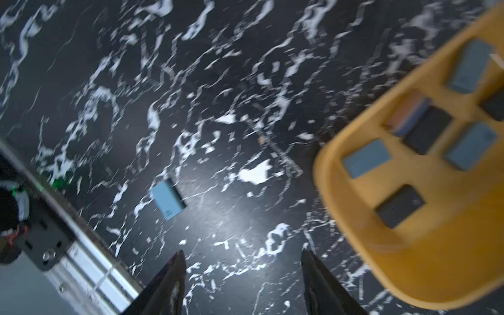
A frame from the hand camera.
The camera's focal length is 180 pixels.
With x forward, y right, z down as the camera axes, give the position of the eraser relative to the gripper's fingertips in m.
(0.131, -0.098, 0.000)

